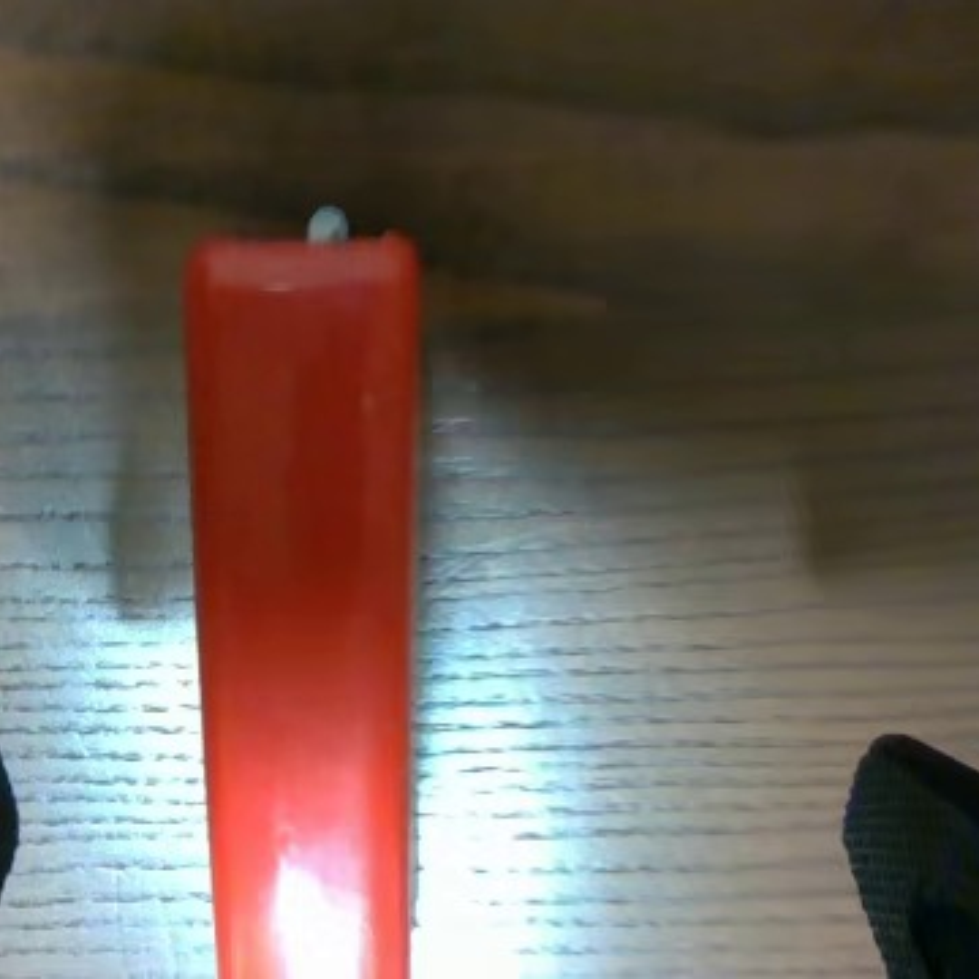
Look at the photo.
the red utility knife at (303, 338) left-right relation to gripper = left
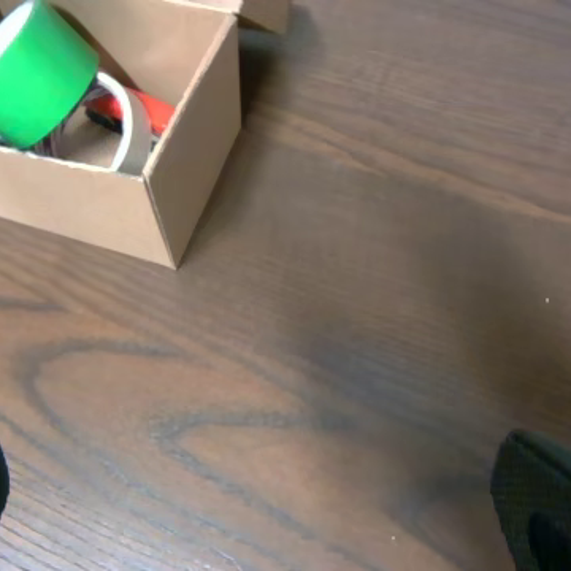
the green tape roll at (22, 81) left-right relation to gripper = left
